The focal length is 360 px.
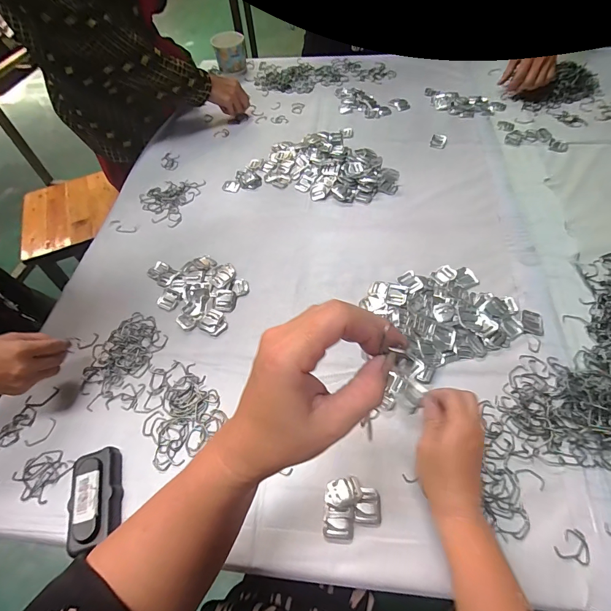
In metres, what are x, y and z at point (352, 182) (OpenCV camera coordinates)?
(0.092, -0.241, 0.699)

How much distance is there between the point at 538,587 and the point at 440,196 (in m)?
0.577

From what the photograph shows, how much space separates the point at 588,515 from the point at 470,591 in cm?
18.8

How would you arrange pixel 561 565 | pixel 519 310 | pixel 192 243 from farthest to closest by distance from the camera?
pixel 192 243
pixel 519 310
pixel 561 565

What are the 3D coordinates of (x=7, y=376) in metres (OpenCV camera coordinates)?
(-0.331, 0.079, 0.397)

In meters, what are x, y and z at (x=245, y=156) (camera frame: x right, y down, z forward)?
(-0.136, -0.334, 0.801)

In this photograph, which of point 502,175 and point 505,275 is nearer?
point 505,275

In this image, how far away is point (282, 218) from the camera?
0.664 metres

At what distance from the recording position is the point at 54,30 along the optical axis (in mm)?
706

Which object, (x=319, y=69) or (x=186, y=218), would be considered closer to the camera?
(x=186, y=218)

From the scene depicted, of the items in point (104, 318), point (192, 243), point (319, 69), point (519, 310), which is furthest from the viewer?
point (319, 69)

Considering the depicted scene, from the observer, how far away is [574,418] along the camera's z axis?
1.367 ft

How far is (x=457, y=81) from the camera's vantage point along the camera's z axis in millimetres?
934

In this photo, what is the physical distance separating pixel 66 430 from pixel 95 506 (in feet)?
0.417

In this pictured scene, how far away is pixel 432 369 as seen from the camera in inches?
18.37

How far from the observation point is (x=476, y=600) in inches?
10.66

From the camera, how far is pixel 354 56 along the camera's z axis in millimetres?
1082

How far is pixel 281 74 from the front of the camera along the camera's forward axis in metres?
1.037

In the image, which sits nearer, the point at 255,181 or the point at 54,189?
the point at 255,181

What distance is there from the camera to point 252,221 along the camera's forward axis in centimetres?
66.6

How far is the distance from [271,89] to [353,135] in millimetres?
332

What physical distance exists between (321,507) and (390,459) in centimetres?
9.6

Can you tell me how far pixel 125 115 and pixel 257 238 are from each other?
0.483m
